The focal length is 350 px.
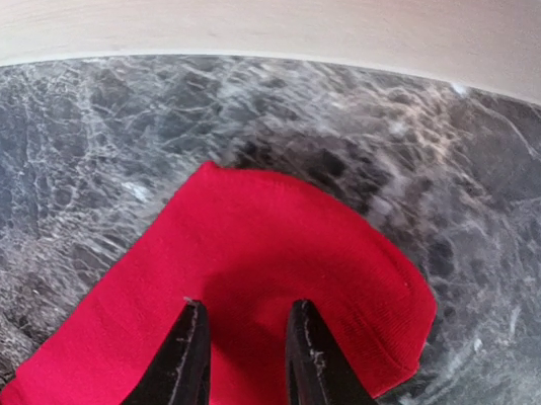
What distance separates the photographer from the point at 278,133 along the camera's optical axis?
8.7 cm

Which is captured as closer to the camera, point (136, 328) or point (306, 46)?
point (306, 46)

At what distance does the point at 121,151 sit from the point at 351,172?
6.5 cm

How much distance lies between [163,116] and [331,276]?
63 millimetres

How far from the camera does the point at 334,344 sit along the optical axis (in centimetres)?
6.1

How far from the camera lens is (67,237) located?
0.103m

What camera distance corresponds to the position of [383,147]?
83mm

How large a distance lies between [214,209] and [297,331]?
39 mm

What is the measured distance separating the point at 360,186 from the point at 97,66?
0.277 feet

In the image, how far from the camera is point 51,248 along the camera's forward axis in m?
0.105

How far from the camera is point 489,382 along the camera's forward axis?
0.087 m

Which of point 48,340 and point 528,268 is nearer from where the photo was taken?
point 528,268

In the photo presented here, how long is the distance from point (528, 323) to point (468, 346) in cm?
2.1

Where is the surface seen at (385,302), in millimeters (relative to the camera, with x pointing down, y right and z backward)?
(26, 31, -86)

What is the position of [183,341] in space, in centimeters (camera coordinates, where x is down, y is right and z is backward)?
(2.7, -1.6, -6.1)

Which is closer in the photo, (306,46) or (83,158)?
(306,46)

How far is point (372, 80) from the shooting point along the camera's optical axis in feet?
0.265

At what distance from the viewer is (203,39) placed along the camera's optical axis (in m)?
0.072

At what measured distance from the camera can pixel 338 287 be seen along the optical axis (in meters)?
0.089

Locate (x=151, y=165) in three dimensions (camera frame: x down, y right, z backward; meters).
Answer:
(-0.010, -0.033, -0.093)

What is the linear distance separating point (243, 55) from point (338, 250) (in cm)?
5.6
